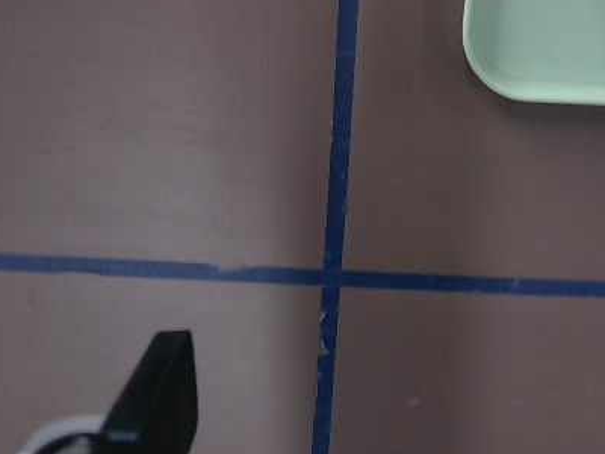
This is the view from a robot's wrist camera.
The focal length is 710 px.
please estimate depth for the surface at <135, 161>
Depth: 36.3 cm.
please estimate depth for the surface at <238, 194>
Depth: 36.6 cm.
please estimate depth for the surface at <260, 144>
Depth: 35.8 cm.
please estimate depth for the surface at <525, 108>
Depth: 34.7 cm.
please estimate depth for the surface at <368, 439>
Depth: 40.7 cm.
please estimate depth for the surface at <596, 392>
Depth: 39.4 cm.
